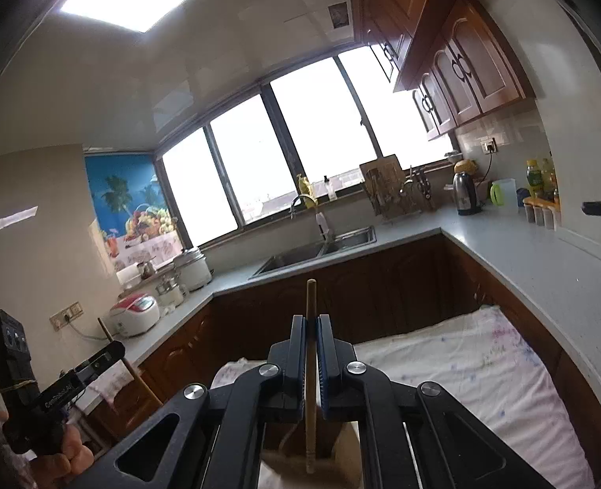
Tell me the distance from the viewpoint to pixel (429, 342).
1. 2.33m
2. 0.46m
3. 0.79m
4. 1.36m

2.

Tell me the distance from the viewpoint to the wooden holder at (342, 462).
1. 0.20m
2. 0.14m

1.

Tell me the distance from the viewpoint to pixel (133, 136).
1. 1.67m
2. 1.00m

1.

